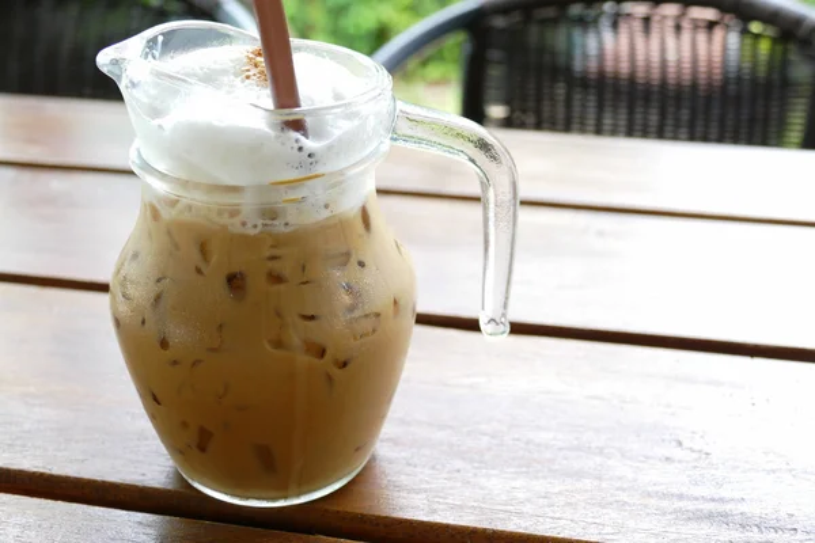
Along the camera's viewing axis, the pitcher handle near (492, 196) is 43.7 cm out.
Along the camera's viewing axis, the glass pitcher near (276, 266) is 39.4 cm out.
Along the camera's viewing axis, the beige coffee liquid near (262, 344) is 39.5 cm out.
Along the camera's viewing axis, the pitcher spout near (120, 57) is 41.3 cm out.
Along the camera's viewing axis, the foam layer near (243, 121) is 38.1 cm out.
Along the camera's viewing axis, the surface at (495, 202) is 43.7 cm out.
